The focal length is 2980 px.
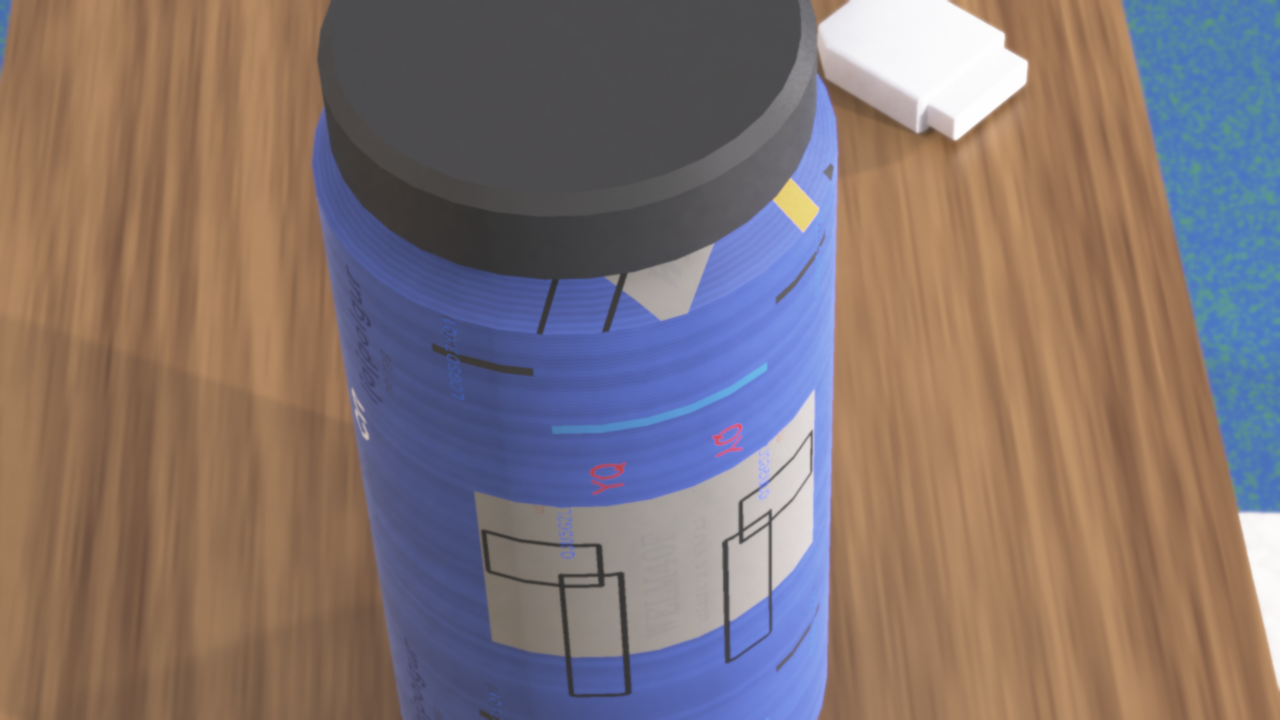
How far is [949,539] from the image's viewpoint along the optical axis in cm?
49.9

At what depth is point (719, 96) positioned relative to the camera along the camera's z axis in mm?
366

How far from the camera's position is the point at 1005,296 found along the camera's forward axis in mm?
536

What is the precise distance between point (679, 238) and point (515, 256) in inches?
0.79

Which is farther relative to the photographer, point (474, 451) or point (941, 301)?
point (941, 301)

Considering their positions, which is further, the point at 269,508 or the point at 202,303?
the point at 202,303

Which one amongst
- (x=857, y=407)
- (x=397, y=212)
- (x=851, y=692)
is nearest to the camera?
(x=397, y=212)

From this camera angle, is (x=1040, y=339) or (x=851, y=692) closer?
(x=851, y=692)

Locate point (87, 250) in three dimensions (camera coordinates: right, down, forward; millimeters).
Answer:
(-102, -20, 552)

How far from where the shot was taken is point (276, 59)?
1.918ft

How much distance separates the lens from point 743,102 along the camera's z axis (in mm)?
365

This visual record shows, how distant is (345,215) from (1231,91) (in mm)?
1728

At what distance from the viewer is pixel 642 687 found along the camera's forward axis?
424 millimetres

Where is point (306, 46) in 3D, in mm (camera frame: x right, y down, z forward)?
(-66, -62, 587)

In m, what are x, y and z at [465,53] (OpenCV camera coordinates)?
(-0.022, -0.038, 0.373)

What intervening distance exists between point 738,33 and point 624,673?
0.10m

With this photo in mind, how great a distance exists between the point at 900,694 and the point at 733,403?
0.11 metres

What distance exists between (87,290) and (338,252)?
17.4cm

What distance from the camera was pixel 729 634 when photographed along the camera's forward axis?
0.42 metres

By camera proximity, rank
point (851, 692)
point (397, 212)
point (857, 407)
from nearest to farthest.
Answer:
point (397, 212) → point (851, 692) → point (857, 407)

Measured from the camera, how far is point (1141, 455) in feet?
1.67

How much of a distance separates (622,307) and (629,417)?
1.9cm

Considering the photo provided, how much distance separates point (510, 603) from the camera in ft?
1.35
